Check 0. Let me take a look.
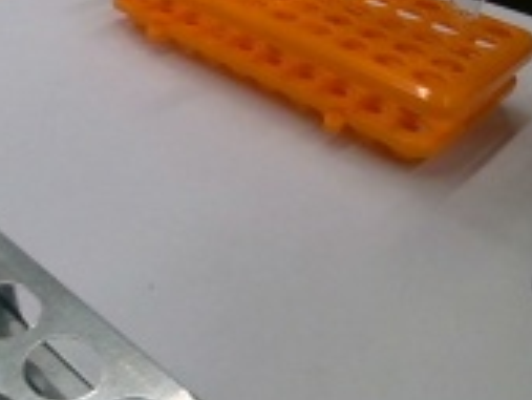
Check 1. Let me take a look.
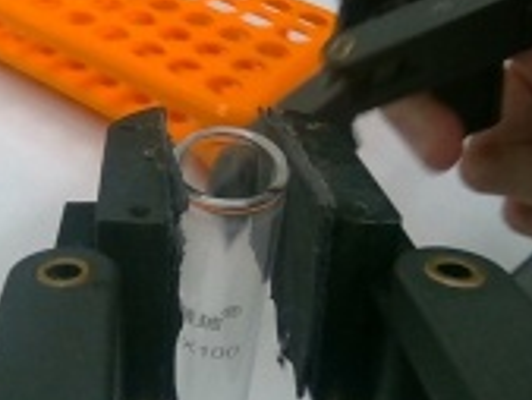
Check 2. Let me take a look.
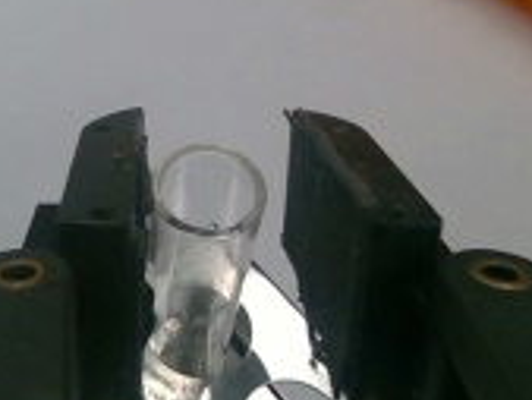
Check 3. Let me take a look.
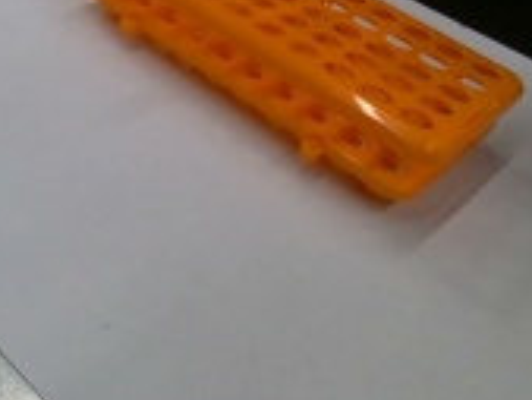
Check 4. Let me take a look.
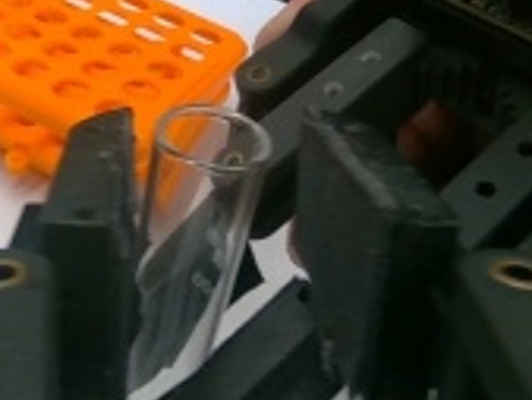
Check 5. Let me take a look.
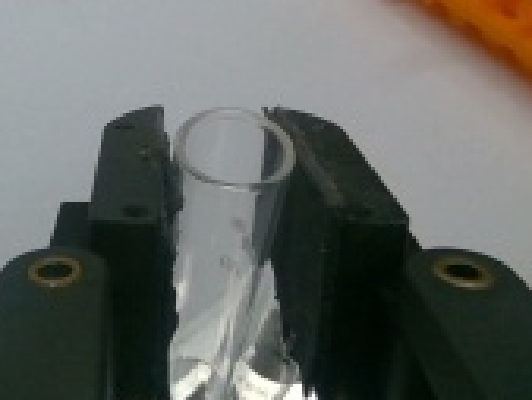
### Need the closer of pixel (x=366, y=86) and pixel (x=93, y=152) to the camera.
Pixel (x=93, y=152)

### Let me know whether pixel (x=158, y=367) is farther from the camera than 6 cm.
Yep

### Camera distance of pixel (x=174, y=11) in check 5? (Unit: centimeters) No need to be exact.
Approx. 34 cm

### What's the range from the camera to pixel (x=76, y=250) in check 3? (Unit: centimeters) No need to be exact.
Approx. 28 cm

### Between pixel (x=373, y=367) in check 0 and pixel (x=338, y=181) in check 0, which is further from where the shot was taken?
Pixel (x=338, y=181) in check 0

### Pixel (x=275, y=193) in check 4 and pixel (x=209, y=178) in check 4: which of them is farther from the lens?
Pixel (x=275, y=193) in check 4

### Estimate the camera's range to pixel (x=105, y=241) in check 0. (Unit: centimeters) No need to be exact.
Approx. 30 cm

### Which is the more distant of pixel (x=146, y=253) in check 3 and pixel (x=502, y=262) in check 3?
Pixel (x=502, y=262) in check 3

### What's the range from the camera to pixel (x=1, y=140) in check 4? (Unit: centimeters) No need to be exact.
Approx. 30 cm

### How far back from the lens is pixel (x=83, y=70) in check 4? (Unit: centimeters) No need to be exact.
Approx. 30 cm

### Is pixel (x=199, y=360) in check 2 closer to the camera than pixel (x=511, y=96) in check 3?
Yep

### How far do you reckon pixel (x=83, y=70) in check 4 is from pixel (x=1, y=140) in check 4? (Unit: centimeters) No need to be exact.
Approx. 5 cm

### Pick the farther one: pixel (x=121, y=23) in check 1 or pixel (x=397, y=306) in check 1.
Pixel (x=121, y=23) in check 1

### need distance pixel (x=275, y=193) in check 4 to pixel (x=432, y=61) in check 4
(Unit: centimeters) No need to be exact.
Approx. 4 cm

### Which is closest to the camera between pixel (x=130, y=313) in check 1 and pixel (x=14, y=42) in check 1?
Pixel (x=130, y=313) in check 1

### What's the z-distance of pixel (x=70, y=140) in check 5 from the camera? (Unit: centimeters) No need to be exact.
Approx. 26 cm

